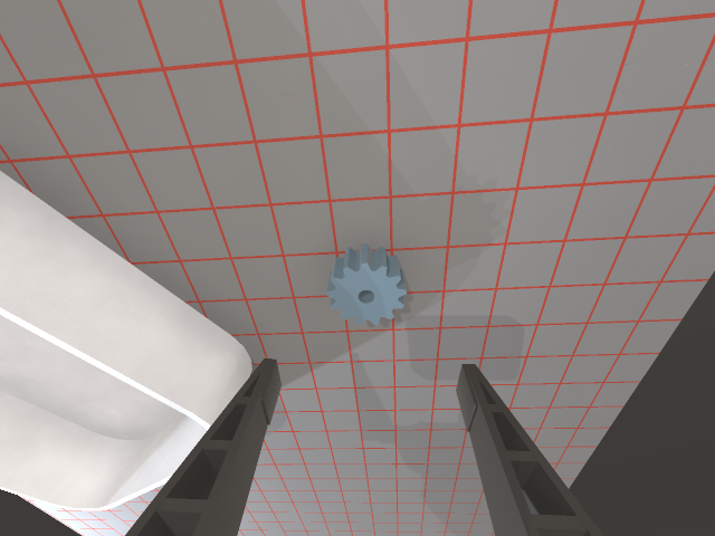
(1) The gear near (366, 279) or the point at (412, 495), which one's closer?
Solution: That would be the gear near (366, 279).
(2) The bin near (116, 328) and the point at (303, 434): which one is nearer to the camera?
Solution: Looks like the bin near (116, 328).
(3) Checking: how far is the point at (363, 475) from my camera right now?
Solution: Roughly 36.7 cm.
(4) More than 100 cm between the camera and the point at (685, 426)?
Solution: Yes
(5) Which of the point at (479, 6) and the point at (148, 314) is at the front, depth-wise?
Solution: It's the point at (479, 6).
